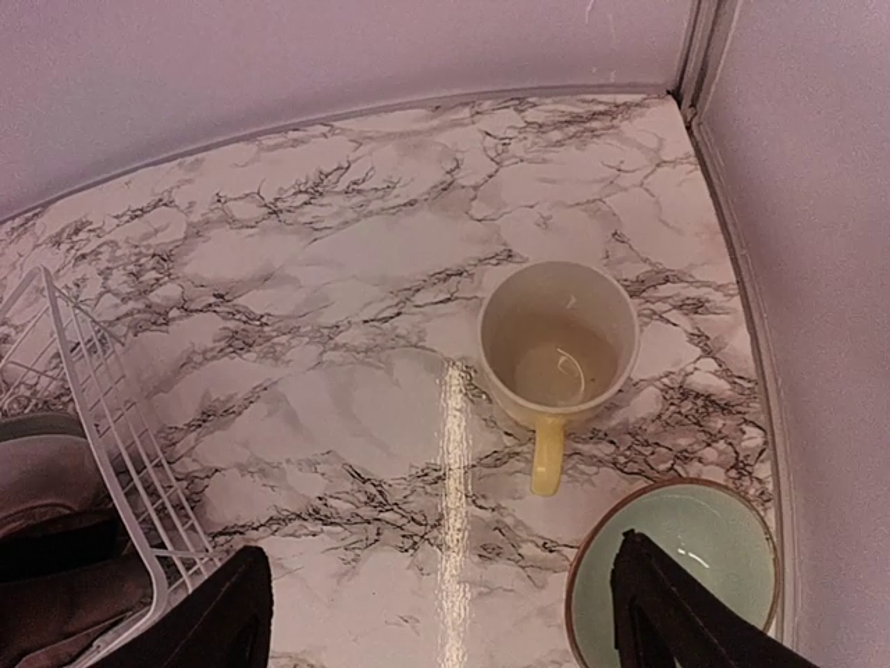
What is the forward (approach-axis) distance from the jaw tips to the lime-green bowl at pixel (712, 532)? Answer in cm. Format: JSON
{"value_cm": 8.2}
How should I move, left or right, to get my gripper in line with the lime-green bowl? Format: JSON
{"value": "right"}
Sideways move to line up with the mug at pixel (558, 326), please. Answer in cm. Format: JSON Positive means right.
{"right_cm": 7.7}
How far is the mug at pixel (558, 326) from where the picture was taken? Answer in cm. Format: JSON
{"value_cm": 28.7}
